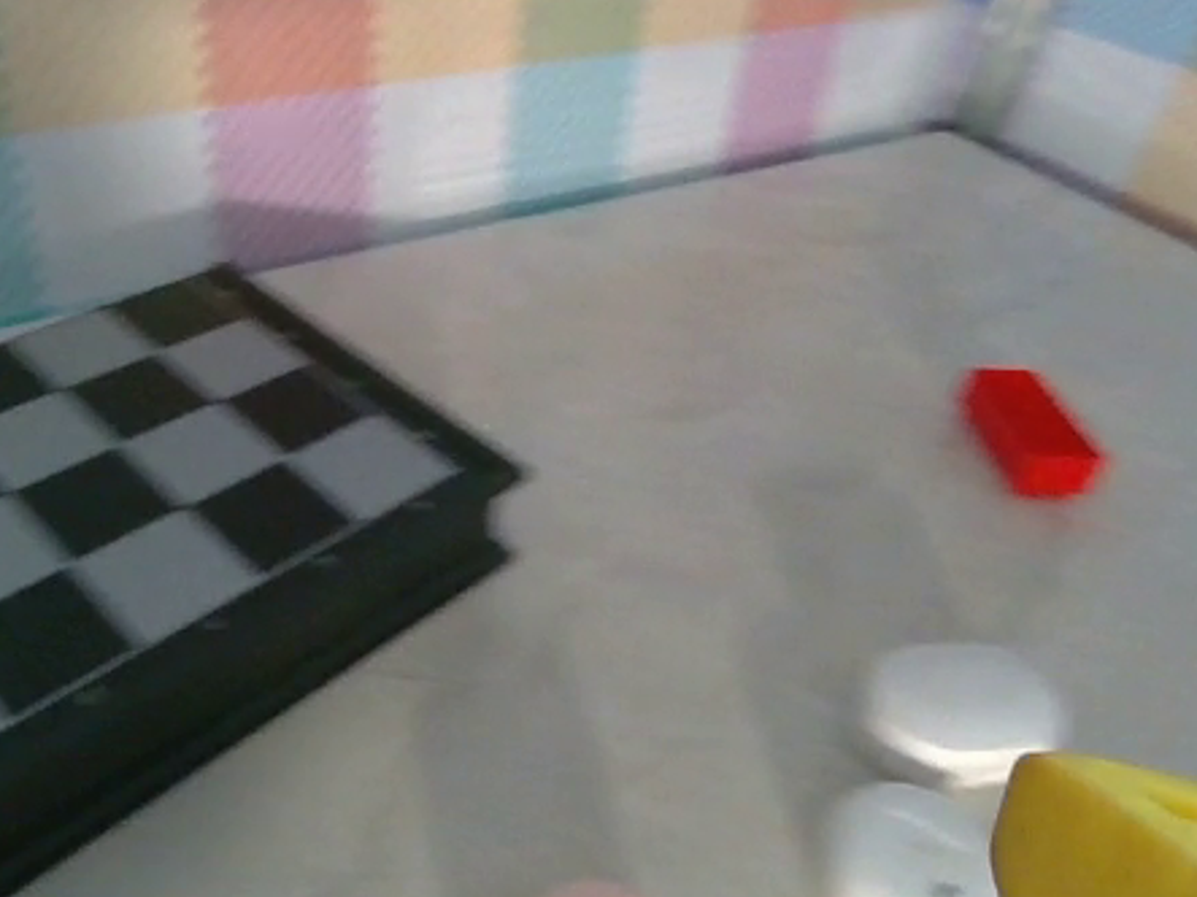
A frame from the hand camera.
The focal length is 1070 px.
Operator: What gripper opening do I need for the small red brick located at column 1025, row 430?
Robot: It measures about 3.9cm.
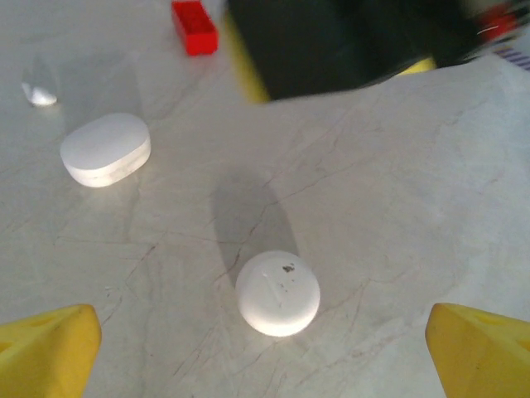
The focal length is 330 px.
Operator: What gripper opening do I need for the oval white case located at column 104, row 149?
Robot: It measures about 5.8cm.
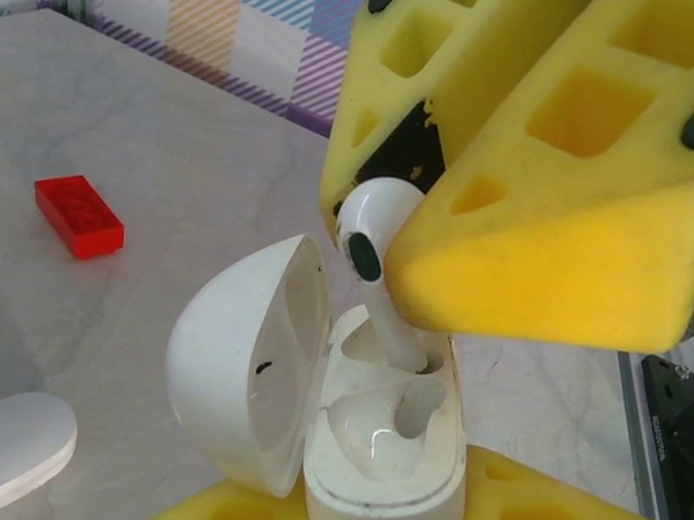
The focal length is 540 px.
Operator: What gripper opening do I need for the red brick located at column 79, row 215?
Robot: It measures about 3.7cm.
